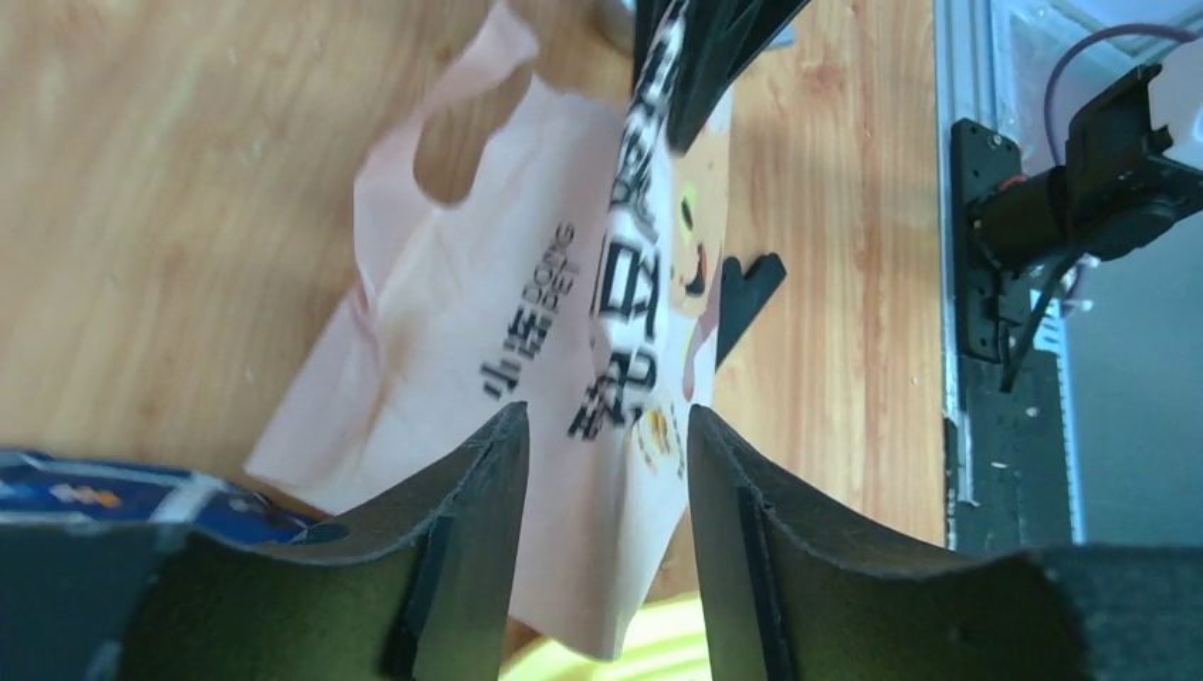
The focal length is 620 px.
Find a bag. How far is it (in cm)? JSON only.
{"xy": [528, 298], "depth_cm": 20.1}
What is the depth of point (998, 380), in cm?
44.3
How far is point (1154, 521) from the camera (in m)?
0.47
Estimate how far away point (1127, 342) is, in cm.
51.5
